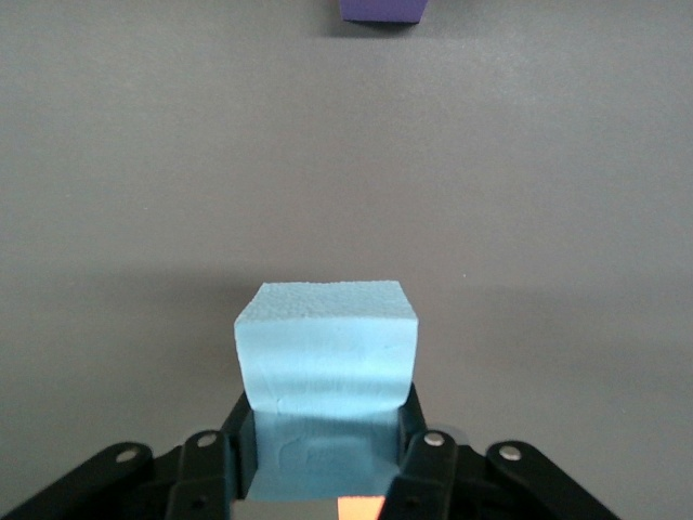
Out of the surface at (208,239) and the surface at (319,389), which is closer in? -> the surface at (319,389)
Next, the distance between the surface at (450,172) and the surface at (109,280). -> 319 millimeters
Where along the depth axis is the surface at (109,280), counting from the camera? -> 381 millimeters
